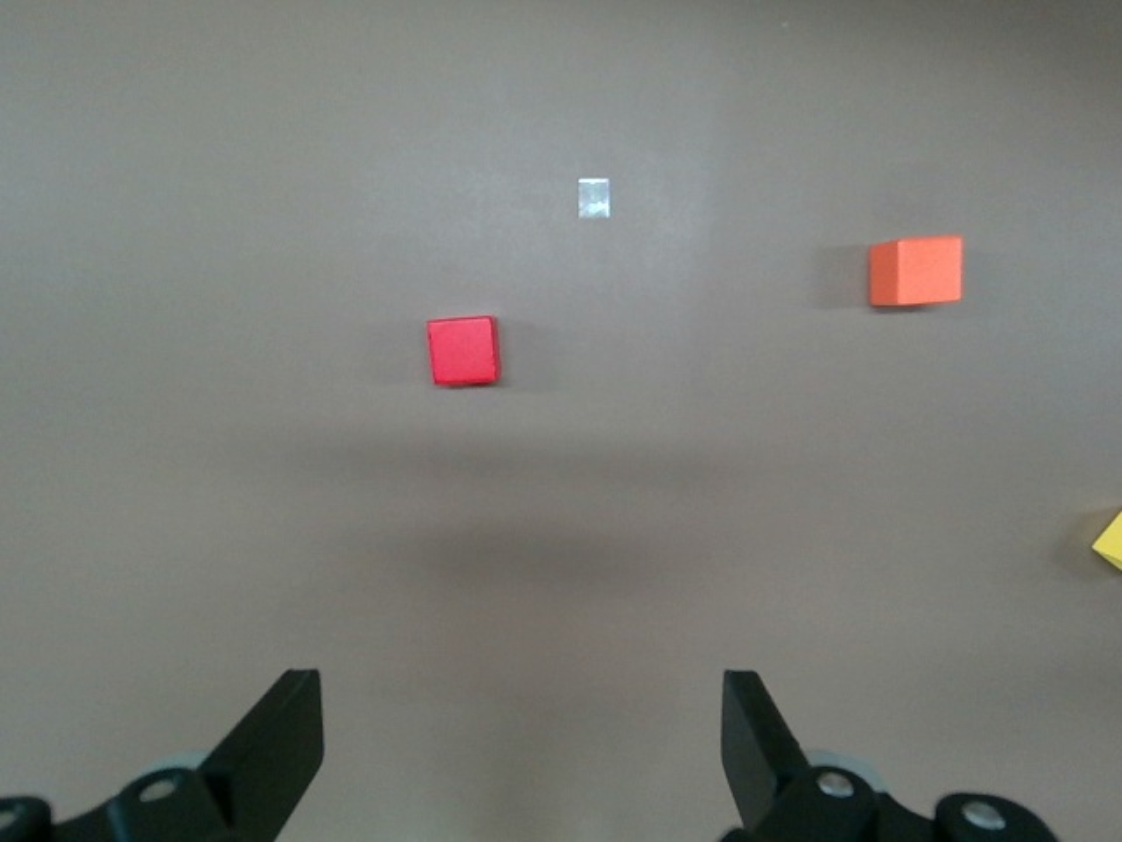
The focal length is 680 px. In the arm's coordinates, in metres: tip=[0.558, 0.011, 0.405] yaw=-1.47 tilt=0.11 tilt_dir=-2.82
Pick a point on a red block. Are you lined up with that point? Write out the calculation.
Red block: pixel (461, 342)
Going straight down, the gripper lands at: (542, 408)
Error right in the image ≈ -0.057 m
Error up in the image ≈ 0.059 m
Image right, in the arm's axes = (cos(yaw), sin(yaw)) = (cos(-1.47), sin(-1.47)) = (0.101, -0.995)
Image up, in the arm's axes = (-sin(yaw), cos(yaw)) = (0.995, 0.101)
Move = error right * image right + error up * image up = -0.057 * (0.101, -0.995) + 0.059 * (0.995, 0.101) = (0.053, 0.063) m
New position = tip + move = (0.558, 0.011) + (0.053, 0.063) = (0.611, 0.074) m
Distance to move = sqrt(0.053^2 + 0.063^2) = 0.082 m
Lined up (within 0.02 m)? 0.082 >= 0.02, so no
